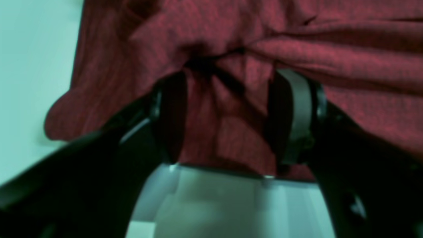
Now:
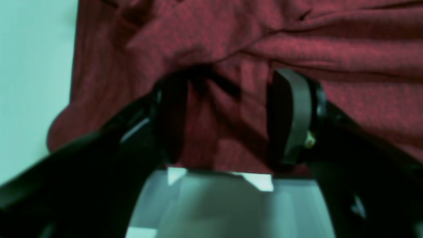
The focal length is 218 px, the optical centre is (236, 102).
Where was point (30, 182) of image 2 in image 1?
on the gripper
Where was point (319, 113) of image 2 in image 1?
on the gripper
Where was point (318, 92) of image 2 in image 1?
on the gripper
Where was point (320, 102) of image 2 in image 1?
on the gripper
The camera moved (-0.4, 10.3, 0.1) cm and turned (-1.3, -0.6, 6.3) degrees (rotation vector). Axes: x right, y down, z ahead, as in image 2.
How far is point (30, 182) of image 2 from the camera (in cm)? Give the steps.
In image 1: it moves with the camera, so can't triangulate
Estimated depth ≈ 4.8 cm
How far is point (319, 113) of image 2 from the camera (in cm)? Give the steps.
In image 1: it moves with the camera, so can't triangulate
Estimated depth ≈ 7.6 cm
